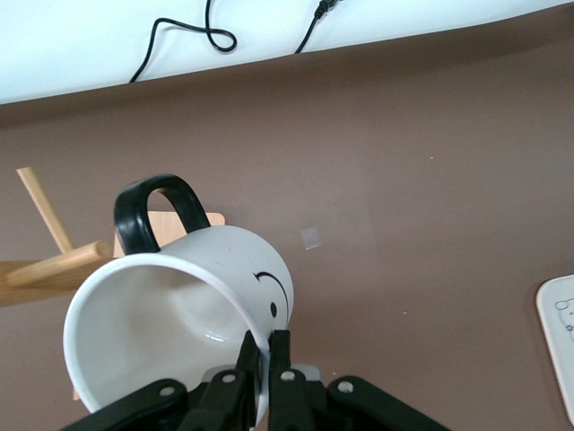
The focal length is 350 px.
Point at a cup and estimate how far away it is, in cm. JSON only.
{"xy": [166, 313], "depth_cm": 19.9}
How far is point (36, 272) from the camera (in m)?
0.201
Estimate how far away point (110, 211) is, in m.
0.522
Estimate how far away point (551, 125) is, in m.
0.524
